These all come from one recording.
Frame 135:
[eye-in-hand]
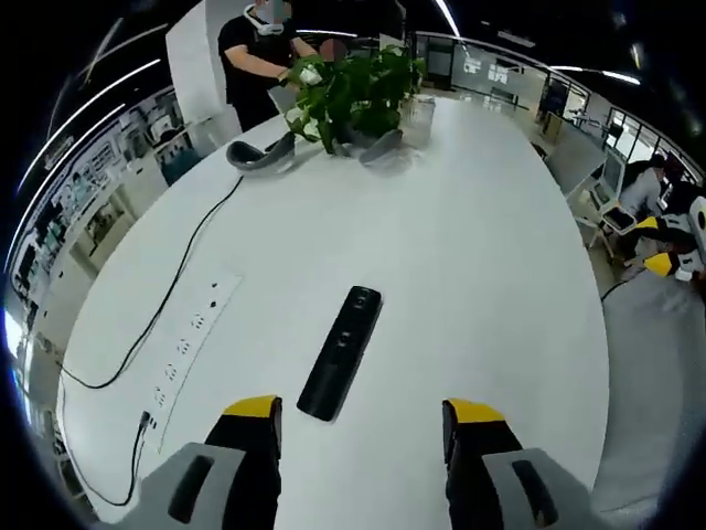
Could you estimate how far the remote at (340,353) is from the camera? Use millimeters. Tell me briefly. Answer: Roughly 226mm.
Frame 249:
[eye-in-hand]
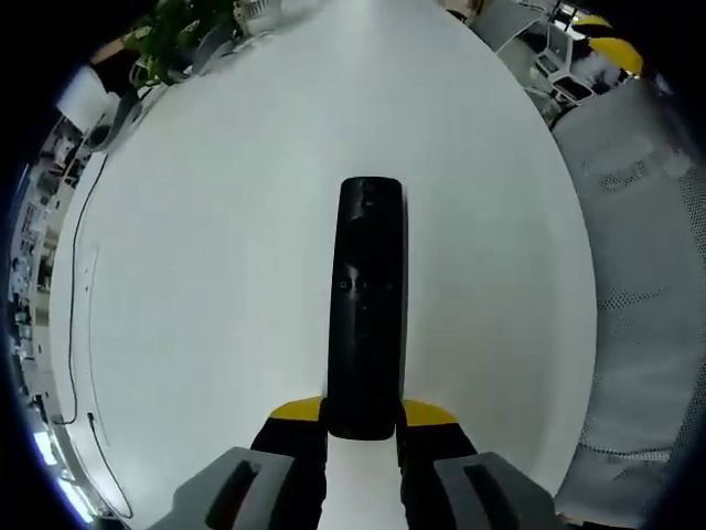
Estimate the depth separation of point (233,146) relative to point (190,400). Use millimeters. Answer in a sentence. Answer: Point (233,146) is farther by 34mm.
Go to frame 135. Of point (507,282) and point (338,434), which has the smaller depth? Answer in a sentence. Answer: Pretty sure it's point (338,434).
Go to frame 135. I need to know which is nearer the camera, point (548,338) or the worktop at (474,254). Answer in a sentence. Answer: Pretty sure it's point (548,338).
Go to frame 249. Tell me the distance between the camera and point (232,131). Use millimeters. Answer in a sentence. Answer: It's about 159mm away.
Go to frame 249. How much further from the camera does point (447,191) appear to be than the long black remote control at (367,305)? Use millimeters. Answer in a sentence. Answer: It's 27mm deeper.
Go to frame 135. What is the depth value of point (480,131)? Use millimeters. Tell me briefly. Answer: About 637mm.
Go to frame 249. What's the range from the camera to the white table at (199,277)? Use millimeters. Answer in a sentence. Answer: I'd estimate 136mm.
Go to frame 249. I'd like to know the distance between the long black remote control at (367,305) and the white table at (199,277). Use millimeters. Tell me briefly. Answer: approx 123mm
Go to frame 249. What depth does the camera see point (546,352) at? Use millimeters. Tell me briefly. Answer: Maybe 120mm.
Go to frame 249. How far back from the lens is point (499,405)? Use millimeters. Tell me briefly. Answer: Estimated at 116mm.
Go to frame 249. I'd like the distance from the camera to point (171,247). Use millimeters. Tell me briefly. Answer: 142mm or so.
